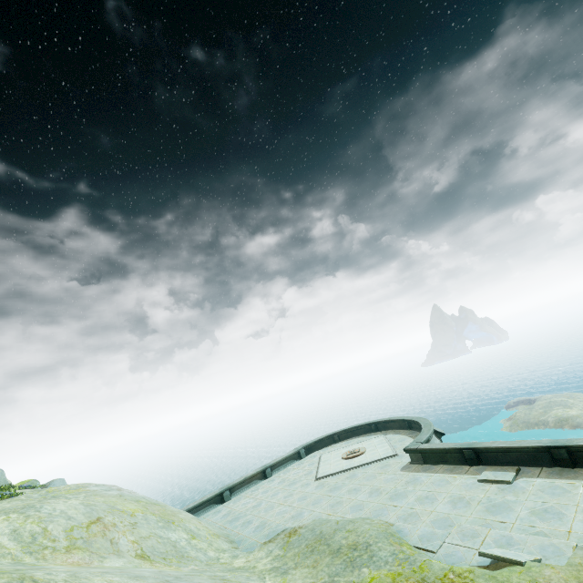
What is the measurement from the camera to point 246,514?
1775cm

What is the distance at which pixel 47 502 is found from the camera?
12406 mm

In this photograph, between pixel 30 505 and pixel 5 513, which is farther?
pixel 30 505

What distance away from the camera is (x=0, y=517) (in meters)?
10.5

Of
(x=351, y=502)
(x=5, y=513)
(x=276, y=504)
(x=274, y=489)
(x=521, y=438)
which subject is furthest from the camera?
(x=521, y=438)

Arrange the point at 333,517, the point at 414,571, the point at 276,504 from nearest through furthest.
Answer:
1. the point at 414,571
2. the point at 333,517
3. the point at 276,504

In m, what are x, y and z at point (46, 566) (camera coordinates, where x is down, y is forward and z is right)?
(7.84, 8.32, -6.98)

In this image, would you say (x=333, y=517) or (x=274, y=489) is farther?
(x=274, y=489)

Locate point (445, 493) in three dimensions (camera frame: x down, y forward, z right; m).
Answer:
(8.88, 12.83, 6.79)

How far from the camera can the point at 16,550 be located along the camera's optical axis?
907 cm

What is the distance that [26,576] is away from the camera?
20.4 ft

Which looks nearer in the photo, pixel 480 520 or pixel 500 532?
pixel 500 532

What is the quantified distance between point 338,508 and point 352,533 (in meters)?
3.84

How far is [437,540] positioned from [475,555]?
132cm

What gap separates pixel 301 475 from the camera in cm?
2139

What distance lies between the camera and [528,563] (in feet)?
24.2

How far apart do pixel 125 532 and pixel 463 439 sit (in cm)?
5382

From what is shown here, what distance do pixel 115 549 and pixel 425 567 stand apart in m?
10.8

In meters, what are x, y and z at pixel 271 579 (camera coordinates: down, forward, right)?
(9.60, 9.71, -0.65)

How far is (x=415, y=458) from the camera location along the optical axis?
16906mm

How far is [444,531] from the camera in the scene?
33.3 ft

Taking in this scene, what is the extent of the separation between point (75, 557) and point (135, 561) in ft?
6.59

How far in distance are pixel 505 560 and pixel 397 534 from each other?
4109 mm
